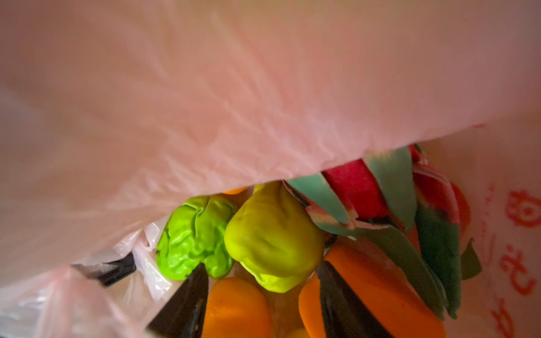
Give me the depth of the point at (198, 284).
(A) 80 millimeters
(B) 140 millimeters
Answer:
(A)
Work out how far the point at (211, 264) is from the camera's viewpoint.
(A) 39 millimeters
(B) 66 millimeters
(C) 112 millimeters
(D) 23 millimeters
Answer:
(C)
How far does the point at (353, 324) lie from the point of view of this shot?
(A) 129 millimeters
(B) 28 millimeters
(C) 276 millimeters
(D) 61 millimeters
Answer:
(D)
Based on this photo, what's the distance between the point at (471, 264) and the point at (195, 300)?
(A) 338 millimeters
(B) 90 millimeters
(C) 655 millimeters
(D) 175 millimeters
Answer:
(D)
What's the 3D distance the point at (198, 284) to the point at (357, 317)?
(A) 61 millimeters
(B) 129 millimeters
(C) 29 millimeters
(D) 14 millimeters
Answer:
(A)
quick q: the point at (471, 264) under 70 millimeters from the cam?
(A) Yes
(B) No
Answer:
(B)
